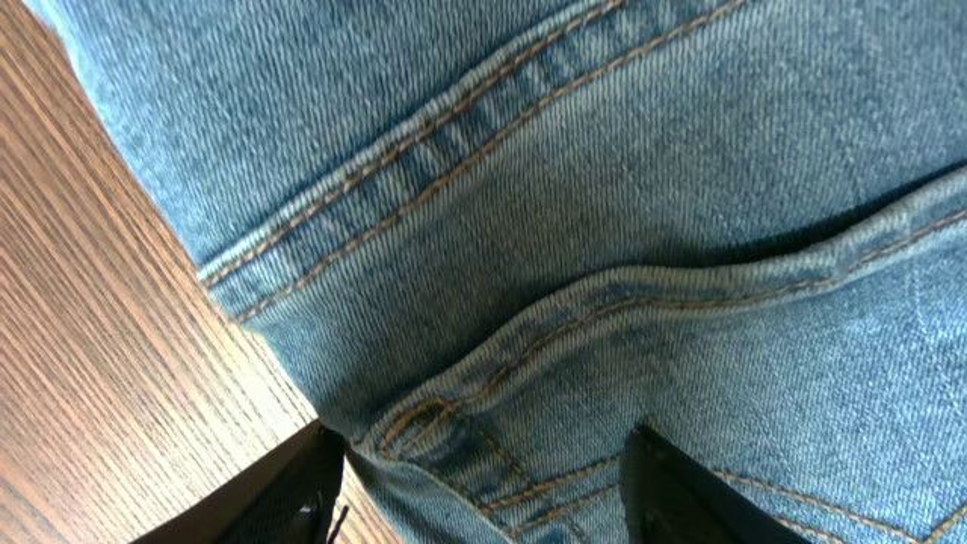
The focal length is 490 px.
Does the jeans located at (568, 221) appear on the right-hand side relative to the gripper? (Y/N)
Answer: Y
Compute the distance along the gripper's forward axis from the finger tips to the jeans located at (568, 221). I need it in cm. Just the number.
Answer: 2.1
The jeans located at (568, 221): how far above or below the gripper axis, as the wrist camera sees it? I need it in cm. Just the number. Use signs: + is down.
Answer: -3.9
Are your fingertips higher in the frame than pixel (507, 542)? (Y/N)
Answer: Y
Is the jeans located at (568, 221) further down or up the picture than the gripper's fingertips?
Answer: up
